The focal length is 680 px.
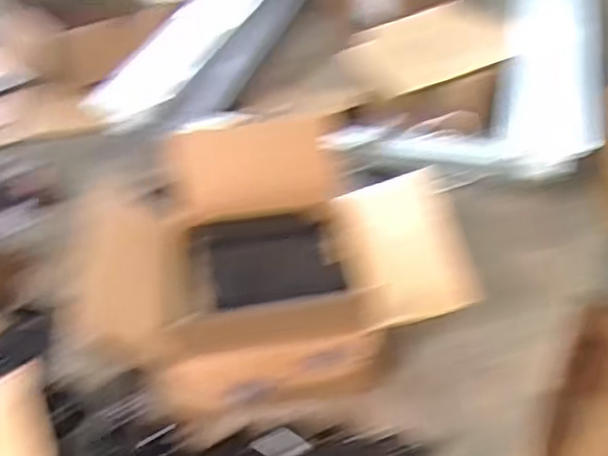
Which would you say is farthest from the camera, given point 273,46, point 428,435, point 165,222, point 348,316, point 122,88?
point 273,46

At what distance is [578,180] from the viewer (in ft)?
3.60

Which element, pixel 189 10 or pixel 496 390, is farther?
pixel 189 10

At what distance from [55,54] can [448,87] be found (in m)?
0.96

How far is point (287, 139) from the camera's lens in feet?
4.03

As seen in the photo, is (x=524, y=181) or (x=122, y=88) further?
(x=122, y=88)

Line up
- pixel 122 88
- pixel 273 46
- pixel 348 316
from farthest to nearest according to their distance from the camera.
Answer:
1. pixel 273 46
2. pixel 122 88
3. pixel 348 316

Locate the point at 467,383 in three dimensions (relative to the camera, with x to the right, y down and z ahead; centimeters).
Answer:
(25.7, 24.6, 105.8)

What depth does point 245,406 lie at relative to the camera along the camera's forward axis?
0.92 metres

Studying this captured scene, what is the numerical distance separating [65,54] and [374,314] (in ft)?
3.81

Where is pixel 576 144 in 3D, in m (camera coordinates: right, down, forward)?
(0.435, -0.133, 1.062)

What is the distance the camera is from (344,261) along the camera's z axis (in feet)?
3.41

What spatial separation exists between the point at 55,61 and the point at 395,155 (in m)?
0.93

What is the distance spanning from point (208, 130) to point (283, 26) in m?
0.74

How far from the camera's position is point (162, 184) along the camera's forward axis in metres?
1.16

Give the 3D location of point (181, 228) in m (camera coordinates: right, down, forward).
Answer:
(-0.200, 0.001, 1.133)

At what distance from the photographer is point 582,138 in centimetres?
106.3

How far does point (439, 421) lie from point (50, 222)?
0.78m

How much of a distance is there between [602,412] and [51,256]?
0.94 metres

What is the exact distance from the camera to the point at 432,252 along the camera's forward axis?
0.97 metres

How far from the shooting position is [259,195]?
1.21 metres

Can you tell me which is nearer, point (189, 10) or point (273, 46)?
point (189, 10)

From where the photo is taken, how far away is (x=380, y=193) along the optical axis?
1.07 meters
